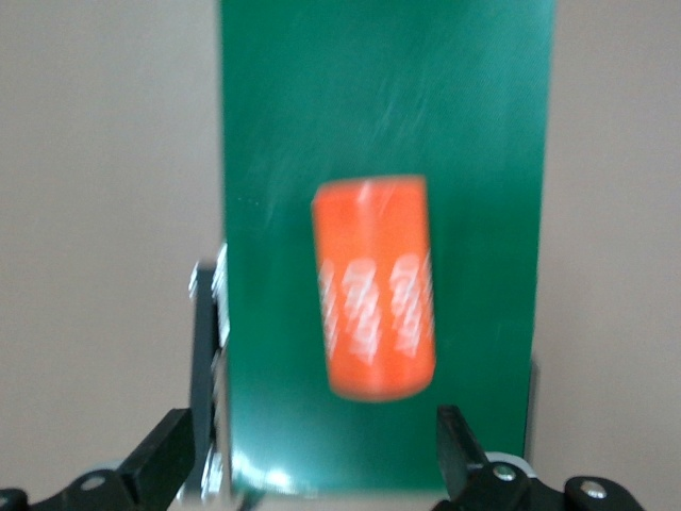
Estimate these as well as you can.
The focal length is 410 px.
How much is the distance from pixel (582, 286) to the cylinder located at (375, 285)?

around 17.3 centimeters

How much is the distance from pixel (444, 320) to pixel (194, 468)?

around 15.3 centimeters

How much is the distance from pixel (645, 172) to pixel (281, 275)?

around 23.5 centimeters

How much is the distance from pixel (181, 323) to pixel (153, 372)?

around 4.0 centimeters

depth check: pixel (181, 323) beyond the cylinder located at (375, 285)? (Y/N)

Y

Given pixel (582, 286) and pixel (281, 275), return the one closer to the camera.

pixel (281, 275)

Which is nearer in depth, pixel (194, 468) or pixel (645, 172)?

pixel (194, 468)

